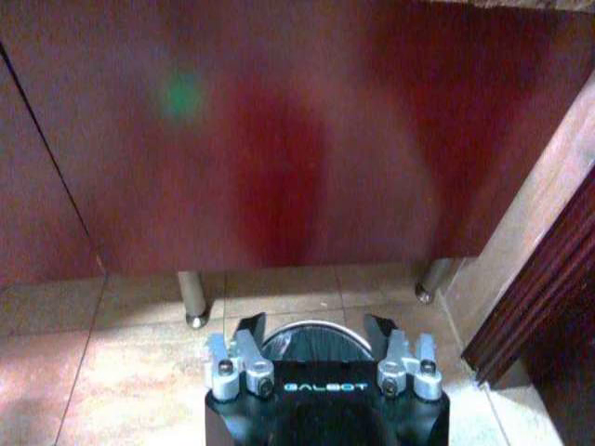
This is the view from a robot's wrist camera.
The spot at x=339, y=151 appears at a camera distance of 44.7 cm.
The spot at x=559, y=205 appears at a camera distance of 47.7 cm.
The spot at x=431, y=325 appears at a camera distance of 77.4 cm.
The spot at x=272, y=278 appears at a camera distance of 80.4 cm.
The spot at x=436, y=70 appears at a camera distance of 39.2 cm.
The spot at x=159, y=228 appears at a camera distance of 48.6 cm.
